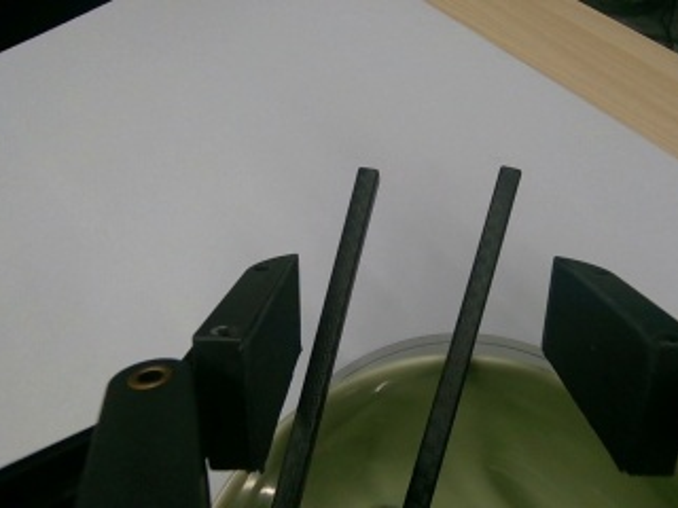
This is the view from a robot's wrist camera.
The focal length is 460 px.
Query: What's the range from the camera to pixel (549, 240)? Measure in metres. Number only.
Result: 0.202
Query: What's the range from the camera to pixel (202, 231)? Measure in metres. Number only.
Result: 0.226
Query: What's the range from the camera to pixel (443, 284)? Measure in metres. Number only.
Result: 0.198
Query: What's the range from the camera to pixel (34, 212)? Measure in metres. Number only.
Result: 0.244
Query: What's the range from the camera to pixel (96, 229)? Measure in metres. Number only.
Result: 0.234
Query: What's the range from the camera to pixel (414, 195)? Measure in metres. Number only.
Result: 0.222
